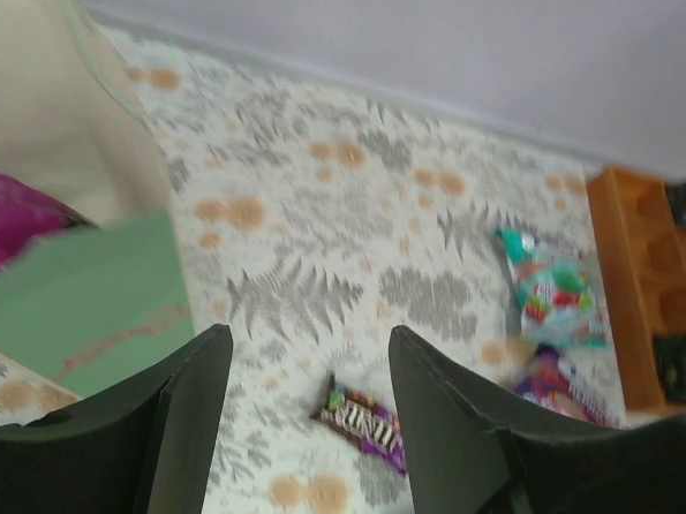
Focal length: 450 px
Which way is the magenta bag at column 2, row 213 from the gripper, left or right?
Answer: I'm going with left.
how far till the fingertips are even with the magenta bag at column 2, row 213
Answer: About 16.2 cm along the axis.
